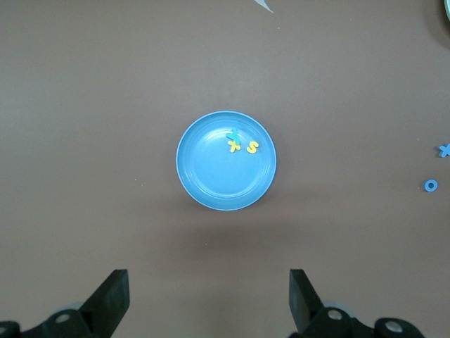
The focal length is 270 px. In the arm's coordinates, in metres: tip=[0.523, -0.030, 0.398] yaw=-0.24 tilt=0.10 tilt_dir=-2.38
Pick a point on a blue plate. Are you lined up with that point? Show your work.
Blue plate: pixel (223, 176)
Where the gripper would land: (232, 169)
Gap right in the image ≈ -0.018 m
Gap up in the image ≈ -0.015 m
Image right, in the arm's axes = (cos(yaw), sin(yaw)) = (cos(-0.24), sin(-0.24)) = (0.971, -0.238)
Image up, in the arm's axes = (-sin(yaw), cos(yaw)) = (0.238, 0.971)
Move = gap right · image right + gap up · image up = -0.018 · (0.971, -0.238) + (-0.015) · (0.238, 0.971) = (-0.021, -0.010) m
New position = tip + move = (0.523, -0.030) + (-0.021, -0.010) = (0.502, -0.040) m
Length of the move = √((-0.021)² + (-0.010)²) = 0.023 m
Lined up (within 0.02 m)? 0.023 ≥ 0.02, so no
